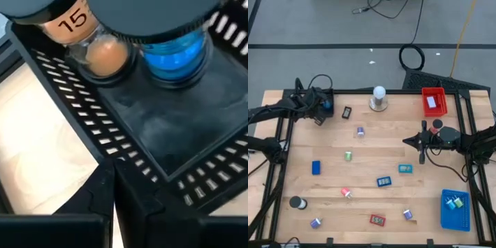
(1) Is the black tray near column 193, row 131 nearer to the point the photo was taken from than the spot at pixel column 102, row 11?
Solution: no
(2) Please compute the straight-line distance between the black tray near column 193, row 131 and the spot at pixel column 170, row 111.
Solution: Approximately 2.0 centimeters.
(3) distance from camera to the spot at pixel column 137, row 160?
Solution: About 14.4 centimeters.
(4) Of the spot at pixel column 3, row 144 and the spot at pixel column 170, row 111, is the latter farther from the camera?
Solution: no
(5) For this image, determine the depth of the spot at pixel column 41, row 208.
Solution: 17.1 centimeters or so.
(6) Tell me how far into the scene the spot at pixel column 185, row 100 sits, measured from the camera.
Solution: 15.9 centimeters or so.
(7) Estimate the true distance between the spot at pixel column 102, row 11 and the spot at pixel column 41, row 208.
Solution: The distance is about 15.0 centimeters.
